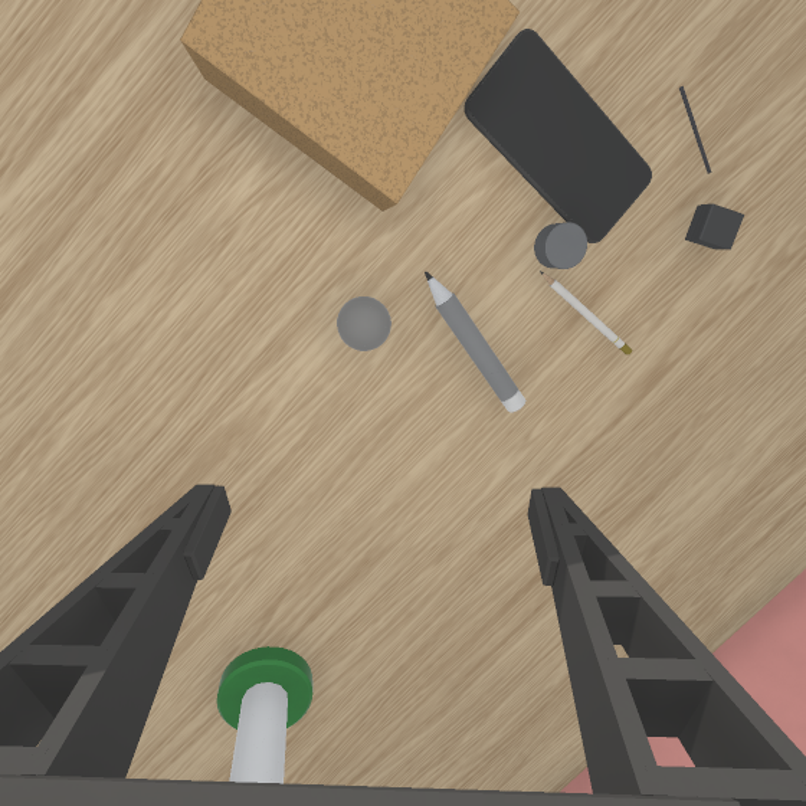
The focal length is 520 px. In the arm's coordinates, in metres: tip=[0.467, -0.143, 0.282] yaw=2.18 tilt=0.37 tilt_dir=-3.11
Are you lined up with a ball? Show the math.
Ball: at (363, 323)
Going straight down, the gripper lands at: (327, 313)
Offset right in the image ~ 0.025 m
Offset up in the image ~ -0.003 m
Image right, in the arm's axes = (cos(yaw), sin(yaw)) = (cos(2.18), sin(2.18)) = (-0.572, 0.820)
Image up, in the arm's axes = (-sin(yaw), cos(yaw)) = (-0.820, -0.572)
Move = offset right * image right + offset up * image up = 0.025 * (-0.572, 0.820) + (-0.003) * (-0.820, -0.572) = (-0.012, 0.022) m
New position = tip + move = (0.467, -0.143) + (-0.012, 0.022) = (0.455, -0.121) m
Length of the move = sqrt((-0.012)**2 + 0.022**2) = 0.025 m
Lined up (within 0.02 m)? 0.025 >= 0.02, so no
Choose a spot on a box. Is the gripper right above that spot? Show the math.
Box: at (350, 75)
Going straight down, the gripper lands at: (327, 313)
Offset right in the image ~ 0.018 m
Offset up in the image ~ 0.151 m
Image right, in the arm's axes = (cos(yaw), sin(yaw)) = (cos(2.18), sin(2.18)) = (-0.572, 0.820)
Image up, in the arm's axes = (-sin(yaw), cos(yaw)) = (-0.820, -0.572)
Move = offset right * image right + offset up * image up = 0.018 * (-0.572, 0.820) + 0.151 * (-0.820, -0.572) = (-0.134, -0.072) m
New position = tip + move = (0.467, -0.143) + (-0.134, -0.072) = (0.333, -0.215) m
Length of the move = sqrt((-0.134)**2 + (-0.072)**2) = 0.152 m
Lined up (within 0.02 m)? 0.152 >= 0.02, so no
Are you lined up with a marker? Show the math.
Marker: at (475, 346)
Going straight down, the gripper lands at: (327, 313)
Offset right in the image ~ 0.121 m
Offset up in the image ~ -0.028 m
Image right, in the arm's axes = (cos(yaw), sin(yaw)) = (cos(2.18), sin(2.18)) = (-0.572, 0.820)
Image up, in the arm's axes = (-sin(yaw), cos(yaw)) = (-0.820, -0.572)
Move = offset right * image right + offset up * image up = 0.121 * (-0.572, 0.820) + (-0.028) * (-0.820, -0.572) = (-0.046, 0.115) m
New position = tip + move = (0.467, -0.143) + (-0.046, 0.115) = (0.421, -0.028) m
Length of the move = sqrt((-0.046)**2 + 0.115**2) = 0.124 m
Lined up (within 0.02 m)? 0.124 >= 0.02, so no
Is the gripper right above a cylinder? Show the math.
Cylinder: at (560, 245)
Going straight down, the gripper lands at: (327, 313)
Offset right in the image ~ 0.188 m
Offset up in the image ~ 0.052 m
Image right, in the arm's axes = (cos(yaw), sin(yaw)) = (cos(2.18), sin(2.18)) = (-0.572, 0.820)
Image up, in the arm's axes = (-sin(yaw), cos(yaw)) = (-0.820, -0.572)
Move = offset right * image right + offset up * image up = 0.188 * (-0.572, 0.820) + 0.052 * (-0.820, -0.572) = (-0.150, 0.124) m
New position = tip + move = (0.467, -0.143) + (-0.150, 0.124) = (0.317, -0.019) m
Length of the move = sqrt((-0.150)**2 + 0.124**2) = 0.195 m
Lined up (within 0.02 m)? 0.195 >= 0.02, so no
